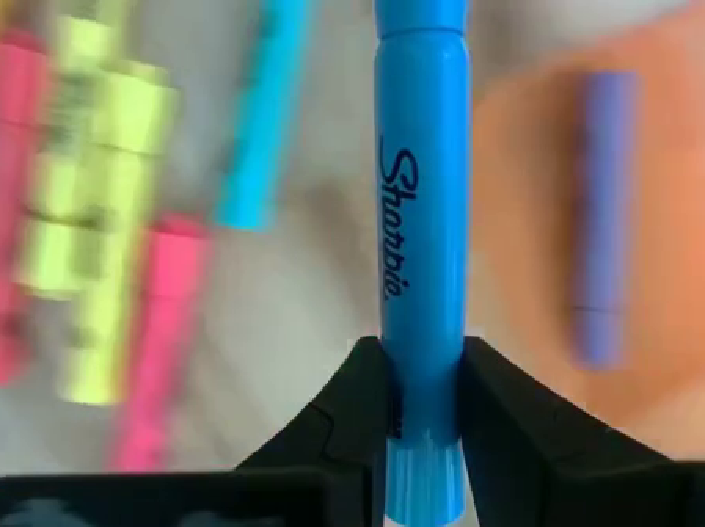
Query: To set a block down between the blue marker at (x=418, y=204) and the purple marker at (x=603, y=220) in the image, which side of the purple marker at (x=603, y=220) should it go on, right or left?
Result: left
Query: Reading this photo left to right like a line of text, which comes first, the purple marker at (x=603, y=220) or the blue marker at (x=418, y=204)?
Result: the blue marker
